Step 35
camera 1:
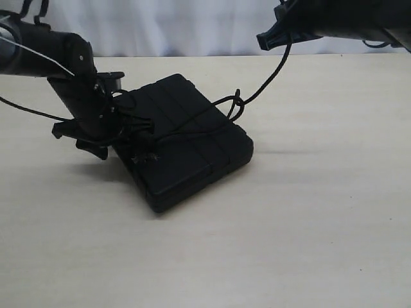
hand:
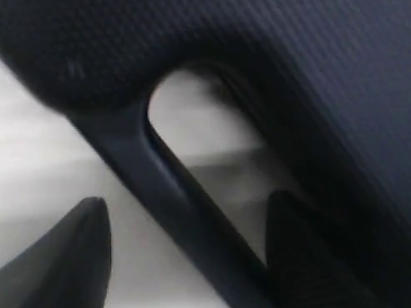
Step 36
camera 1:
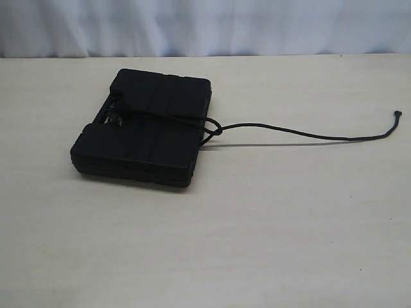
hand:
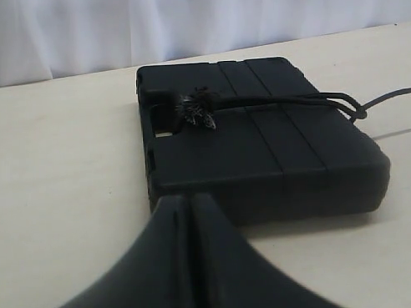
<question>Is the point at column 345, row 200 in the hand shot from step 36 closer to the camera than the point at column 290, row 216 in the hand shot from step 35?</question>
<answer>nope</answer>
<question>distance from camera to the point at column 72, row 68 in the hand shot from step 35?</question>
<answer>7.8 centimetres</answer>
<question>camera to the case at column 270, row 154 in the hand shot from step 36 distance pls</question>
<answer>37.0 centimetres</answer>
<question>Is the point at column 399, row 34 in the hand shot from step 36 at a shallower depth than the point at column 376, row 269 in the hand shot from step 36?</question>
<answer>nope</answer>
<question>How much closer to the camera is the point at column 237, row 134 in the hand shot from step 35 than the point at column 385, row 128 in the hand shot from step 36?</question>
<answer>38.7 centimetres</answer>
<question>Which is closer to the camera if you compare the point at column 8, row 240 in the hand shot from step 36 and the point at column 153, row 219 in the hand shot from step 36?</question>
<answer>the point at column 153, row 219 in the hand shot from step 36</answer>
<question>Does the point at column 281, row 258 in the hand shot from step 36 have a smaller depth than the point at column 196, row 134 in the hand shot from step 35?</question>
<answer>nope</answer>
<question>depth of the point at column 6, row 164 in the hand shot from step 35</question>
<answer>13.0 centimetres</answer>
